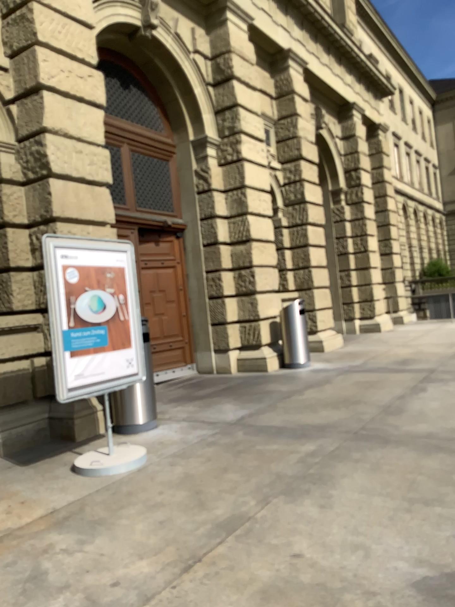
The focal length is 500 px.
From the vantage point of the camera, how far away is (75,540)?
3.03 m

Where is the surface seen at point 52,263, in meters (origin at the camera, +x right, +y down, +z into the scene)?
(-1.46, -0.28, 4.18)

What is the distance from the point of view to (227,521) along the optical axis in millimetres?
3074

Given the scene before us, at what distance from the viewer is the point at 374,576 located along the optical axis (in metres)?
2.37

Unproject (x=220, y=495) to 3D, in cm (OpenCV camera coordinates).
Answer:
(-4, 139, 350)

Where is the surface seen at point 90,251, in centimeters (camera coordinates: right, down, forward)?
(-124, -42, 454)

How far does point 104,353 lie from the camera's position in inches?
182

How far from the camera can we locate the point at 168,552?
2.77 metres

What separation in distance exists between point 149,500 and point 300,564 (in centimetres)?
139

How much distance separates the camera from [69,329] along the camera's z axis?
170 inches

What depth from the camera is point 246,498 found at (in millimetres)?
3402

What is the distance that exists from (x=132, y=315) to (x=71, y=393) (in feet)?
3.32

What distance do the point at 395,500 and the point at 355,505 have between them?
0.84 ft

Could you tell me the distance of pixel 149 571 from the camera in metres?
2.60

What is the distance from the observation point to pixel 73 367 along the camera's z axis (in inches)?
169
